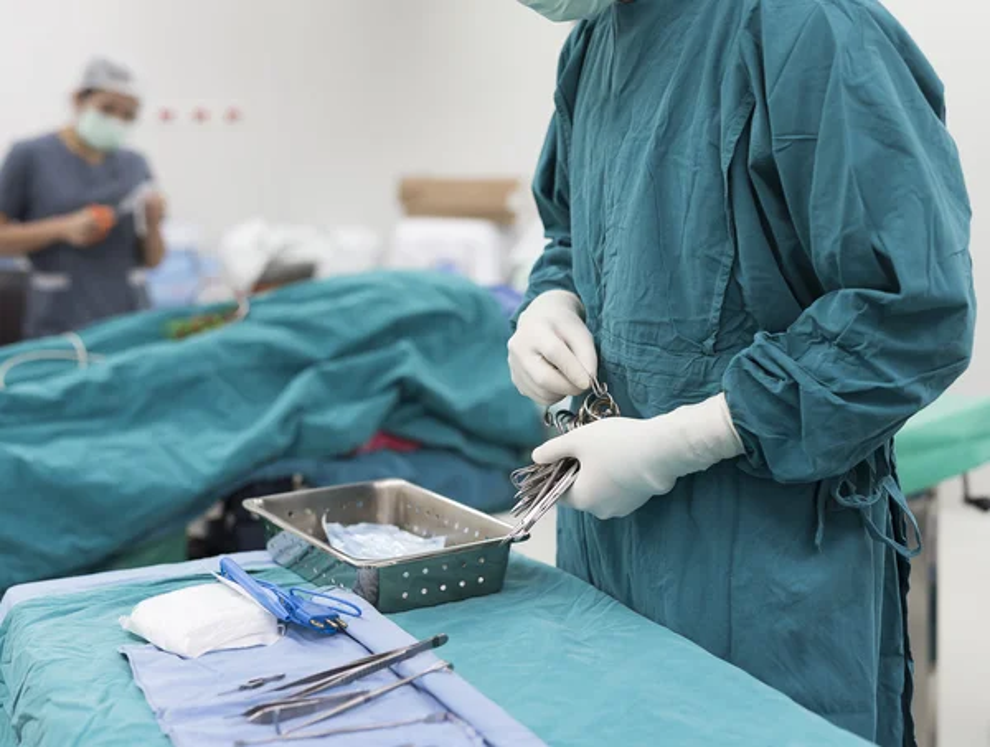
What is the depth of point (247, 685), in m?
0.95
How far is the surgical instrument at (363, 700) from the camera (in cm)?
93.0
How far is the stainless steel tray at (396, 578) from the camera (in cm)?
128.2
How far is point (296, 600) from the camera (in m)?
1.09
